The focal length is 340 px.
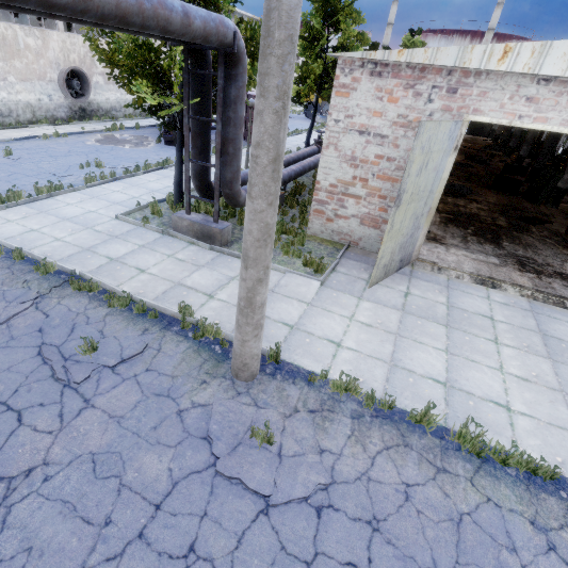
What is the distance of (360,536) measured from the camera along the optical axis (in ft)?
13.1

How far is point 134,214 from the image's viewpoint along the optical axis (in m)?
11.1

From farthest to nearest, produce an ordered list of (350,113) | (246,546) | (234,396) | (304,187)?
1. (304,187)
2. (350,113)
3. (234,396)
4. (246,546)

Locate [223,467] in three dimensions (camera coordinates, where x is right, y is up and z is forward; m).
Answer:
(-0.80, -2.37, 4.35)

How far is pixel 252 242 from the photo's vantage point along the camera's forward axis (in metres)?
4.41

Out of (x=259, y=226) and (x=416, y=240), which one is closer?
(x=259, y=226)

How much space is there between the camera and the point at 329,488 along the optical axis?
4.42 m

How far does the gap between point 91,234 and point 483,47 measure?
35.2 feet

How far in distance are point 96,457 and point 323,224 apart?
8977 mm

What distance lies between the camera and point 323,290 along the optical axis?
8606 millimetres

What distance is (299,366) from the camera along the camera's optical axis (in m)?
6.23

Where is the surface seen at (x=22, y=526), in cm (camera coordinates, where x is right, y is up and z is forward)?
(-284, -264, 351)

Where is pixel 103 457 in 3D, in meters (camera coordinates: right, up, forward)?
(-2.35, -2.26, 4.27)

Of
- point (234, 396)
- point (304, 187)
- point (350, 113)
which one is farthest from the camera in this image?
point (304, 187)

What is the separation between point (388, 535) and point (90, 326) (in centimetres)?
574

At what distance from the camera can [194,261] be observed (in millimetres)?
8974

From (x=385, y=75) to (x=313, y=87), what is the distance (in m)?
15.1

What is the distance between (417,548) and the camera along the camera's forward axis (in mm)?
4004

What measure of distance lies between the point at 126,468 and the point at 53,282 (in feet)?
16.2

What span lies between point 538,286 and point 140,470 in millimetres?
11112

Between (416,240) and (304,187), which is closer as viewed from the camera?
(416,240)

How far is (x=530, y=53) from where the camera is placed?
7.60 m
